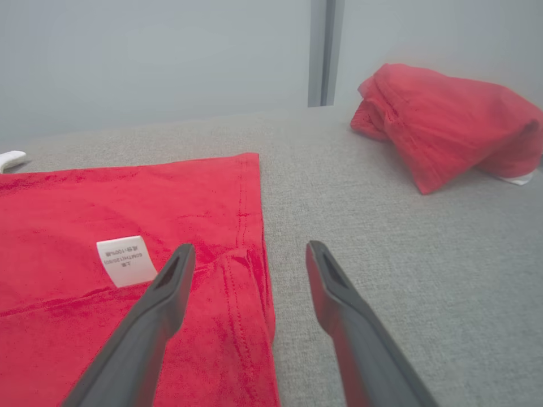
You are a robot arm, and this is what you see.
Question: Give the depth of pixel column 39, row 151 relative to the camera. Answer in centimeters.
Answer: Approx. 33.4 centimeters.

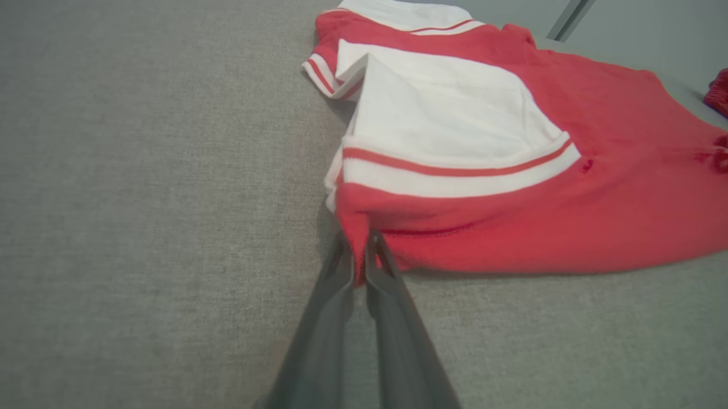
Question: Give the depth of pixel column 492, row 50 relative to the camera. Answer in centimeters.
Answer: Approx. 23.4 centimeters.

